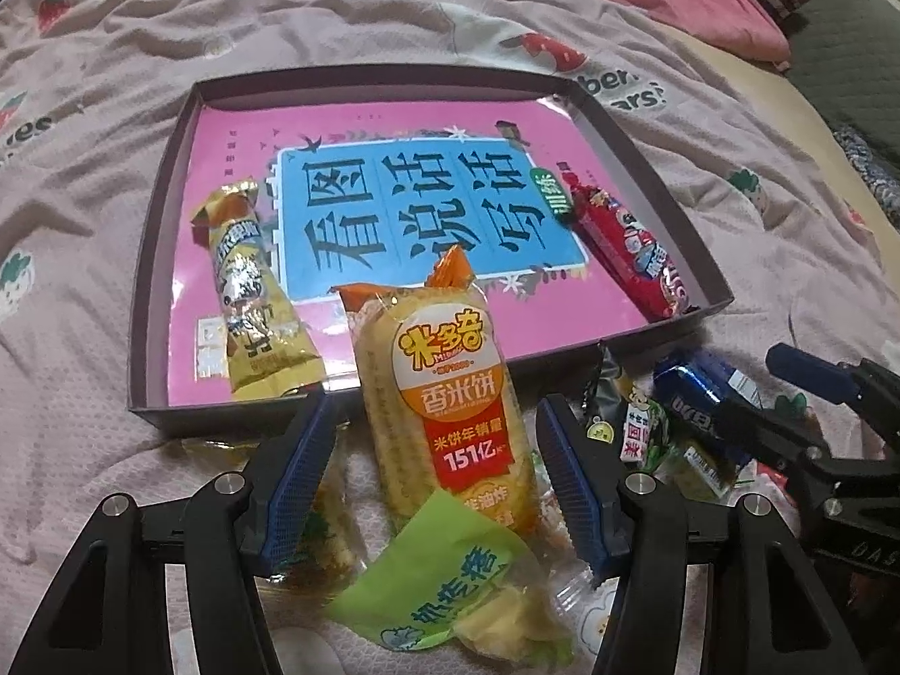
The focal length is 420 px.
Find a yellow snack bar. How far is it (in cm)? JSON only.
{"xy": [446, 423], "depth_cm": 11.7}
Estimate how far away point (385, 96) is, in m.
0.280
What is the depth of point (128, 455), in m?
0.126
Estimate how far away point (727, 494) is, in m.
0.151
